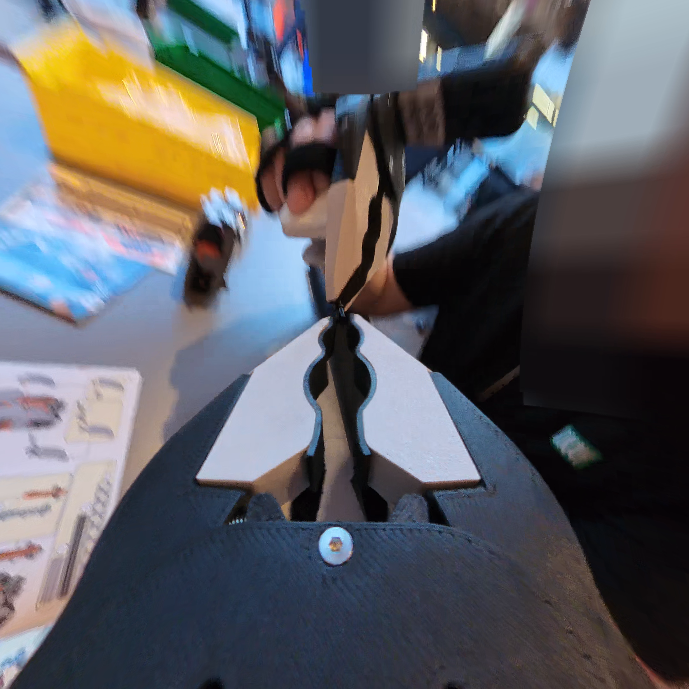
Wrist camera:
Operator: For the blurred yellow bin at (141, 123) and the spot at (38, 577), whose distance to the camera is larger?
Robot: the blurred yellow bin at (141, 123)
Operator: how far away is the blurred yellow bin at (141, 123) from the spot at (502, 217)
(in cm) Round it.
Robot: 50 cm
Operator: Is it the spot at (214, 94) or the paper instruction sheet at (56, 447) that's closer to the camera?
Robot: the paper instruction sheet at (56, 447)
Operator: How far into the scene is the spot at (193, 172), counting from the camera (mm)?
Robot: 451 mm
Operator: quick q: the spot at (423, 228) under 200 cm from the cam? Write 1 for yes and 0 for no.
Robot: 0
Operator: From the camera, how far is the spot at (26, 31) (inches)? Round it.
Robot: 22 in
